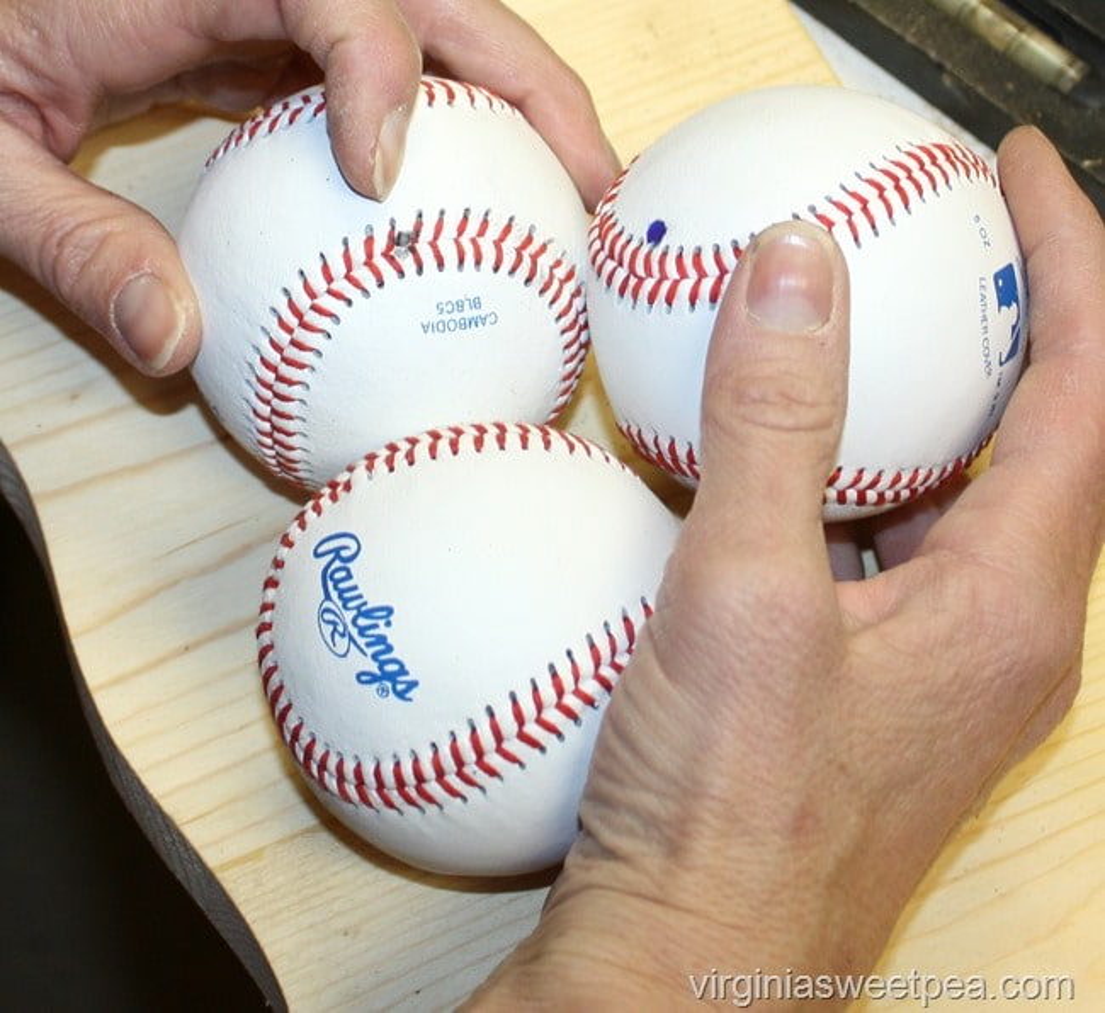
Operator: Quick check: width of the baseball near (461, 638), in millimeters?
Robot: About 73 millimeters
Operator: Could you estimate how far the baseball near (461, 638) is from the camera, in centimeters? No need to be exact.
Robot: About 35 centimeters
